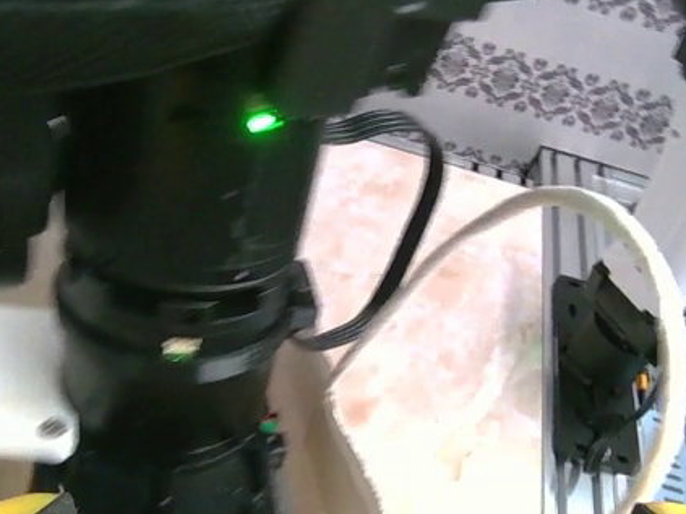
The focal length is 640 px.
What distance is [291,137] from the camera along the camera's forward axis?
0.123 m

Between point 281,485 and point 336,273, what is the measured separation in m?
0.420

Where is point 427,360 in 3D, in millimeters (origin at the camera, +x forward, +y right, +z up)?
(540, 72, -89)

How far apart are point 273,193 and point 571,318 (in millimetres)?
515

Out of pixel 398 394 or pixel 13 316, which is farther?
pixel 398 394

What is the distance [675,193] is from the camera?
361 millimetres

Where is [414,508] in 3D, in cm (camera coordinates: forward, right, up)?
(45.0, 5.2, -18.2)

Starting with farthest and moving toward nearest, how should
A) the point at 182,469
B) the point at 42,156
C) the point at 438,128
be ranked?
the point at 438,128, the point at 182,469, the point at 42,156

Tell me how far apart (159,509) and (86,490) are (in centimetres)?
1.9

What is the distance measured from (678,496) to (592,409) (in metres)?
0.094

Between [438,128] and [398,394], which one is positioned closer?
[398,394]

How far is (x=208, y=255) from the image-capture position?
0.131m

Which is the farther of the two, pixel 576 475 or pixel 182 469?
pixel 576 475

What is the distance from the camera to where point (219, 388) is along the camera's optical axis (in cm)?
15.2

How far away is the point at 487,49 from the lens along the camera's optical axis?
28.02 inches

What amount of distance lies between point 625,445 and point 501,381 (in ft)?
0.362

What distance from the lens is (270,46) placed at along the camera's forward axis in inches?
3.56

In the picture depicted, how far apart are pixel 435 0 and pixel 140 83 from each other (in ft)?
0.167

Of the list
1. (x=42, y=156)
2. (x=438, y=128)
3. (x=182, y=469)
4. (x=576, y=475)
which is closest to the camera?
(x=42, y=156)

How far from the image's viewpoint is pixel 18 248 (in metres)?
0.108

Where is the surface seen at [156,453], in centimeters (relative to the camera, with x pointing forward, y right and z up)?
(16.0, -4.8, -5.0)

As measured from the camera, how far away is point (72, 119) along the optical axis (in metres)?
0.122

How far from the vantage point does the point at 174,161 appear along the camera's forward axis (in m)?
0.118
